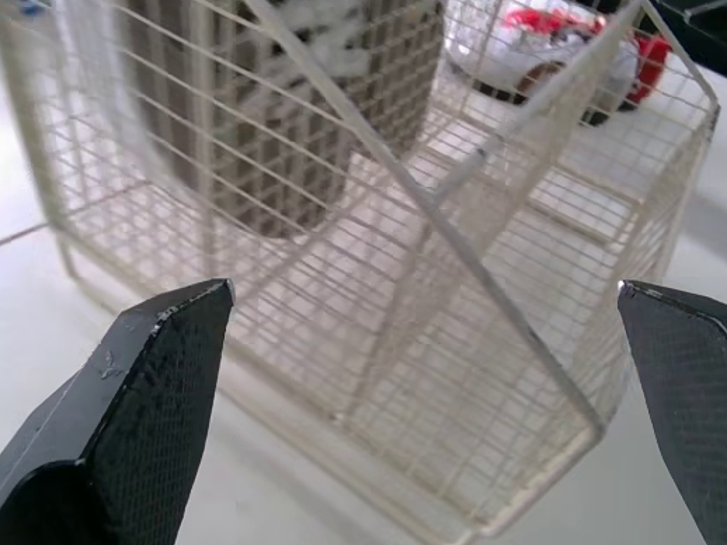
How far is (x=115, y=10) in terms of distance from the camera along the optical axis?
150 millimetres

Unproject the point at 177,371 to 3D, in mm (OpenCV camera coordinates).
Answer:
(-25, 13, 76)

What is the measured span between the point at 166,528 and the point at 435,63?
11.53 inches

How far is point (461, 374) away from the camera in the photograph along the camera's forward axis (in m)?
0.271

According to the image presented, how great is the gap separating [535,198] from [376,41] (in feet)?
0.658

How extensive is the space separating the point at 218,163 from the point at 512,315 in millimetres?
102

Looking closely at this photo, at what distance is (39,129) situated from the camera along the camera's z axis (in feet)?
0.661

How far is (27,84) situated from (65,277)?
0.348 feet

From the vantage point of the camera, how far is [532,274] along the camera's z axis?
1.105ft

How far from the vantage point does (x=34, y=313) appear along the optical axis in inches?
9.71

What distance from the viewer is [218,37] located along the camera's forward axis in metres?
0.147

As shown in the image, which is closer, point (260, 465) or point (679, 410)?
point (679, 410)

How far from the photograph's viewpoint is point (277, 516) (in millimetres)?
209

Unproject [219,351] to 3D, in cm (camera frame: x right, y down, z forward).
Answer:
(-2.5, 1.4, 9.7)

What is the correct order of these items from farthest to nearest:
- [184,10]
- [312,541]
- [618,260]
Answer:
1. [618,260]
2. [312,541]
3. [184,10]

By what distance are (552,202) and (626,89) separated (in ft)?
0.456

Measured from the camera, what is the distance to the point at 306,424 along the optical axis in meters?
0.237

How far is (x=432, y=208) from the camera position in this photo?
0.125 meters

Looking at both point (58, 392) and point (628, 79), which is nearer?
point (58, 392)

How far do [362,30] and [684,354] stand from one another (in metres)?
0.176

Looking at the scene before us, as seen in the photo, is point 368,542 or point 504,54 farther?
point 504,54

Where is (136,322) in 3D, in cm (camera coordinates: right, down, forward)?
(-3.0, 0.7, 7.4)

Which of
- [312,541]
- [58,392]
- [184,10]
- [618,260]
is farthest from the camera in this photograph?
[618,260]
